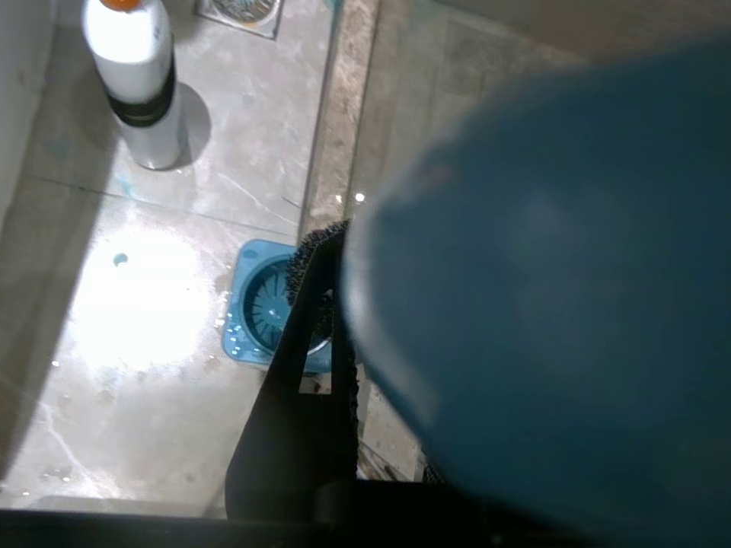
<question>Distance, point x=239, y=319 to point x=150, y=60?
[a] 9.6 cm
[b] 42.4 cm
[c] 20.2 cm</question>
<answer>c</answer>
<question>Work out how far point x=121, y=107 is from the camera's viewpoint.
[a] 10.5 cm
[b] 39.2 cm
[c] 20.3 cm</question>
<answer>b</answer>
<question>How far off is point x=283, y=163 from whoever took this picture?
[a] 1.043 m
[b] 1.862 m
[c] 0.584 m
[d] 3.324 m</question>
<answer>c</answer>
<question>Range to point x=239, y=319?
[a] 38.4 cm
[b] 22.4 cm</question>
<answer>a</answer>
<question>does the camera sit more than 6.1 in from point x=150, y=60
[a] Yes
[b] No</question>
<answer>a</answer>
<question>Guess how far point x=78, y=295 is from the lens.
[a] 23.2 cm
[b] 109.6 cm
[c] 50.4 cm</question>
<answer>c</answer>
